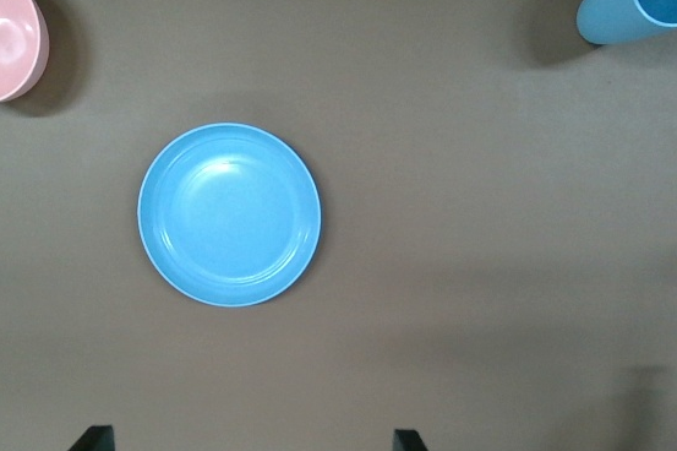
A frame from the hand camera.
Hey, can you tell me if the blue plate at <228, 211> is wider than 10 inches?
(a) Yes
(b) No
(b)
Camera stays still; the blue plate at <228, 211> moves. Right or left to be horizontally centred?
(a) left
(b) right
(b)
